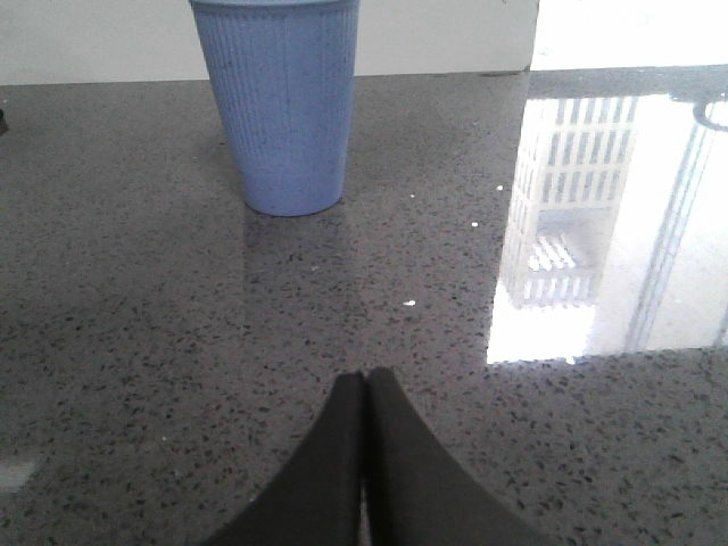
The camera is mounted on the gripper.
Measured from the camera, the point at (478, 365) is 20 cm away.
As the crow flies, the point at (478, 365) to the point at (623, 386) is 5 cm.
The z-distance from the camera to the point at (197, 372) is 20 cm.
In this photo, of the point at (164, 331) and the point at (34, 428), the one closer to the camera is the point at (34, 428).
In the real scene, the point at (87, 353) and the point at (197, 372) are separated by 4 cm, point to point.
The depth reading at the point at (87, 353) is 21 cm.
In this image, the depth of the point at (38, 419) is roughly 18 cm.
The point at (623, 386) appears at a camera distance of 19 cm.
